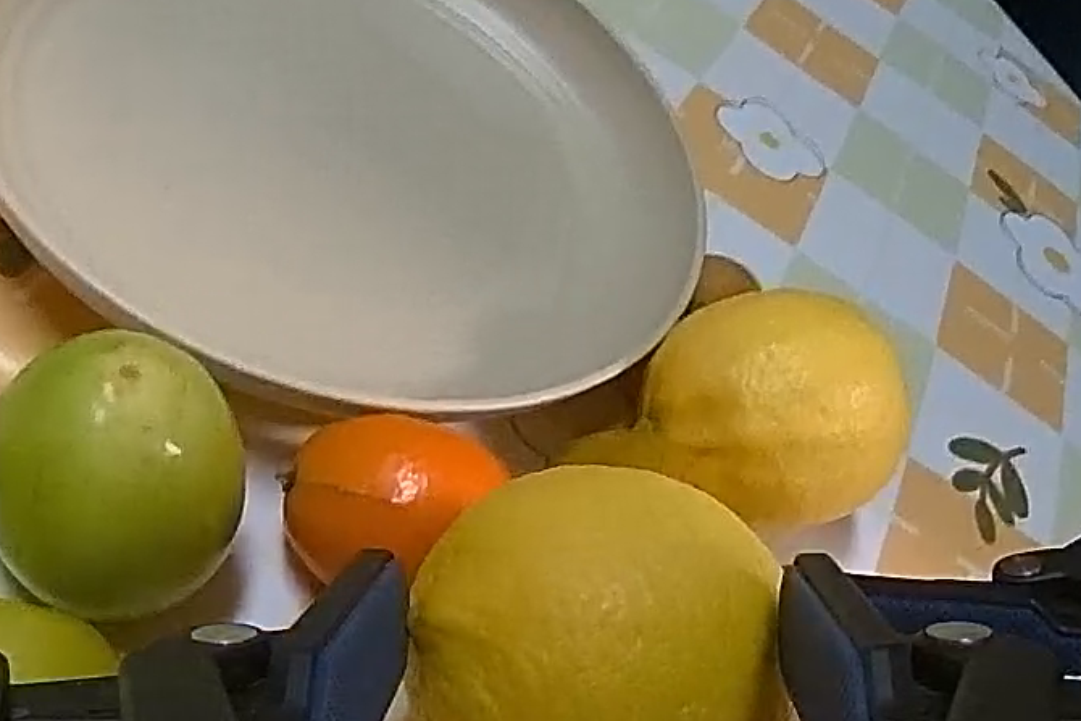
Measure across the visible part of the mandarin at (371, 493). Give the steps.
Physical size: about 3.7 cm
Opposite edges: (299, 562), (444, 424)
Size in pixels = sqrt((444 - 299)^2 + (562 - 424)^2) = 200 px
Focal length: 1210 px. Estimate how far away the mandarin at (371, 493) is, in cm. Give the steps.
Distance = focal length * physical size / size in pixels = 1210 * 3.7 / 200 = 22.4 cm
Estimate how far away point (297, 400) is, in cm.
22.2
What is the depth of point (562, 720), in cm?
14.9
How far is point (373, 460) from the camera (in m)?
0.210
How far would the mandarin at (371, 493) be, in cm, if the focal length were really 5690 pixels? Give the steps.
Distance = focal length * physical size / size in pixels = 5690 * 3.7 / 200 = 105.3 cm
